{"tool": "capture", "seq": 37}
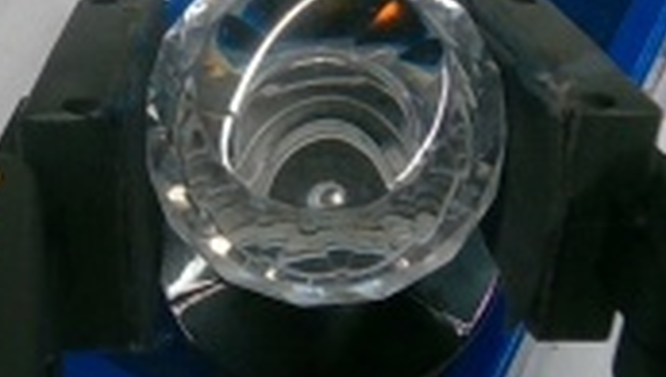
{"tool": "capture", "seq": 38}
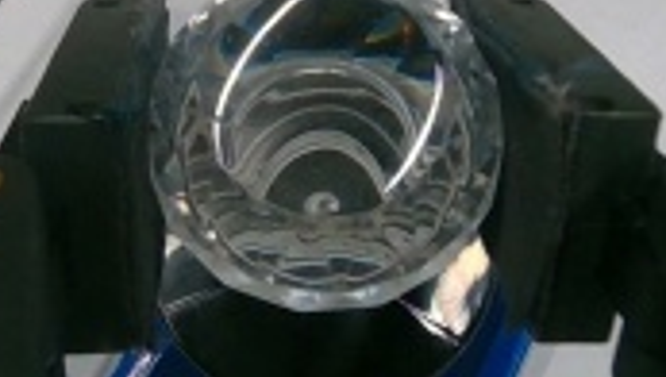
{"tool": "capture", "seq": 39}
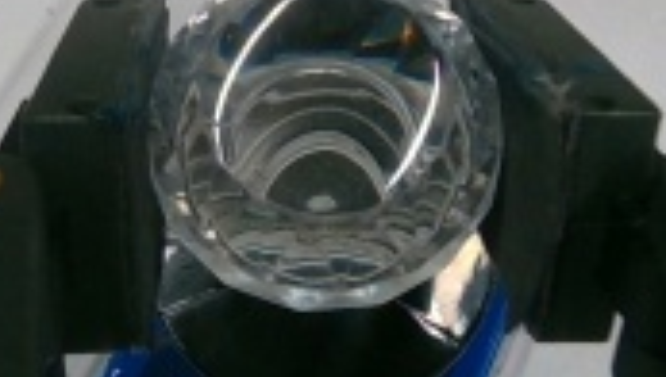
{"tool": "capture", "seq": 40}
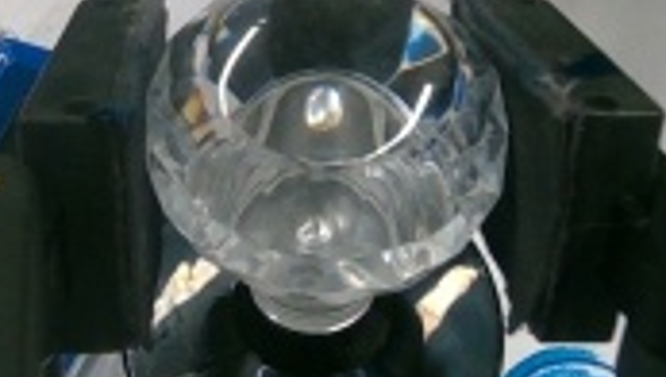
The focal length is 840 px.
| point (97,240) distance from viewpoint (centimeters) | 8.2 |
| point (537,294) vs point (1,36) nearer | point (537,294) |
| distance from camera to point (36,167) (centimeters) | 7.8 |
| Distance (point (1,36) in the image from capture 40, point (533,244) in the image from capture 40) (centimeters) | 22.8 |
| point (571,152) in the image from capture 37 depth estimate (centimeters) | 8.1 |
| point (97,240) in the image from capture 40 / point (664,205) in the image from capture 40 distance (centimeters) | 5.4 |
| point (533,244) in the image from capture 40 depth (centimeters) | 9.1 |
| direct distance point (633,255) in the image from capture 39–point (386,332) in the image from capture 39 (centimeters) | 3.6 |
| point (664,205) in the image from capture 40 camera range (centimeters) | 8.0 |
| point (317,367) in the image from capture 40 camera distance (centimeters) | 11.4 |
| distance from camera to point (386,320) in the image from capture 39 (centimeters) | 11.0 |
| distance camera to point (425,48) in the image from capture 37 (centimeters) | 9.7 |
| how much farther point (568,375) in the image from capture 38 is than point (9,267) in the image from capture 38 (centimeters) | 14.7 |
